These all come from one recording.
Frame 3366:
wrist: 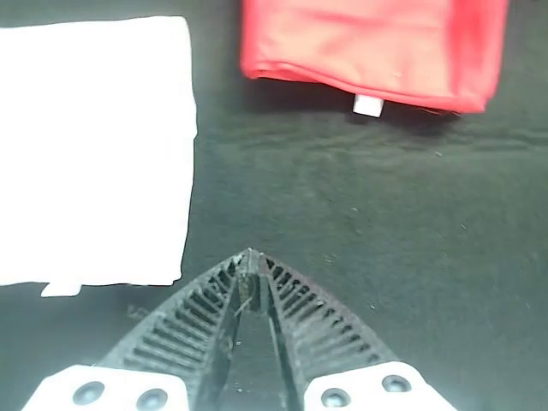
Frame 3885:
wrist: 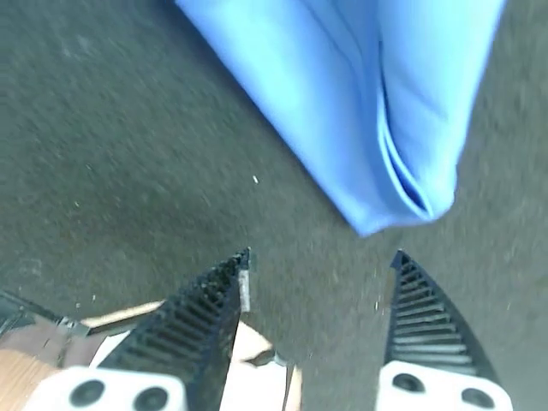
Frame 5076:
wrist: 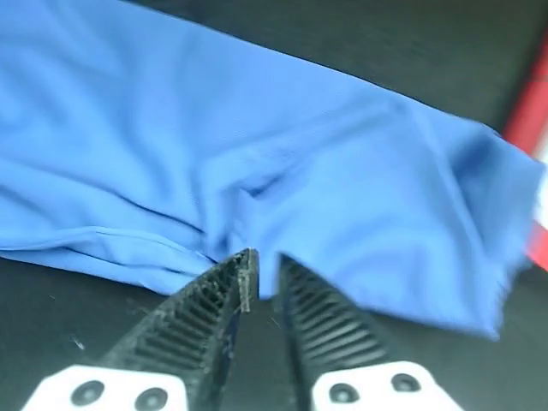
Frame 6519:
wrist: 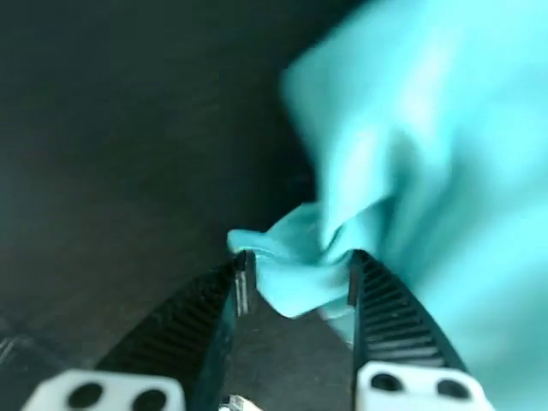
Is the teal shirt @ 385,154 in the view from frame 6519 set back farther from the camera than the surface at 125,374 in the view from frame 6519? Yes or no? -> yes
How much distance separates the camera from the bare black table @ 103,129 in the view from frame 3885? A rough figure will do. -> approximately 15 cm
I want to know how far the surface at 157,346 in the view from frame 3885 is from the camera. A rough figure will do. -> approximately 9 cm
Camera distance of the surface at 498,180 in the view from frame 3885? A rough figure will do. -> approximately 15 cm
